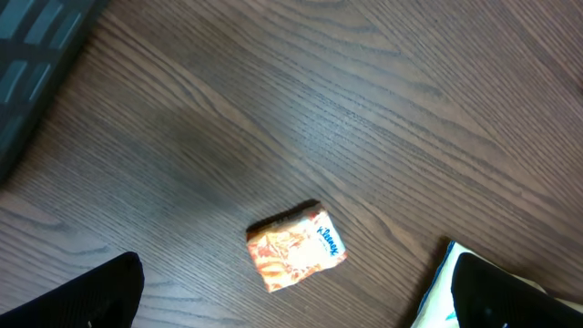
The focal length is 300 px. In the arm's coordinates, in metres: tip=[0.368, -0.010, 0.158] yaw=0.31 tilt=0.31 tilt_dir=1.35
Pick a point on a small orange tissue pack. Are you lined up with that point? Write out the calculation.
Small orange tissue pack: pixel (296, 246)
Where the gripper would land: (260, 168)
Error right in the picture ≈ 0.029 m
Error up in the picture ≈ -0.062 m
Picture right, in the arm's axes = (cos(yaw), sin(yaw)) = (cos(0.31), sin(0.31)) = (0.952, 0.305)
Picture up, in the arm's axes = (-sin(yaw), cos(yaw)) = (-0.305, 0.952)
Move = error right * picture right + error up * picture up = 0.029 * (0.952, 0.305) + (-0.062) * (-0.305, 0.952) = (0.047, -0.050) m
Goal = tip + move = (0.368, -0.010) + (0.047, -0.050) = (0.415, -0.060) m
Length of the move = sqrt(0.047^2 + (-0.050)^2) = 0.069 m
Lined up (within 0.02 m)? 0.069 >= 0.02, so no
